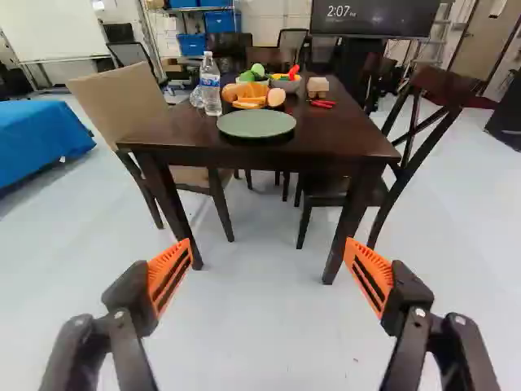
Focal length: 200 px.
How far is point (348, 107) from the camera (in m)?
0.814
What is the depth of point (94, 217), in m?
1.285
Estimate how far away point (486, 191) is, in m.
1.537
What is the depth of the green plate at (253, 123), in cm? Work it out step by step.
Real span ≈ 24.9 cm
Opposite edges: (217, 126), (295, 121)
Span in pixels = sqrt((295 - 217)^2 + (126 - 121)^2) = 78 px
Distance from the camera = focal length * real span / span in pixels = 200 * 24.9 / 78 = 63.8 cm
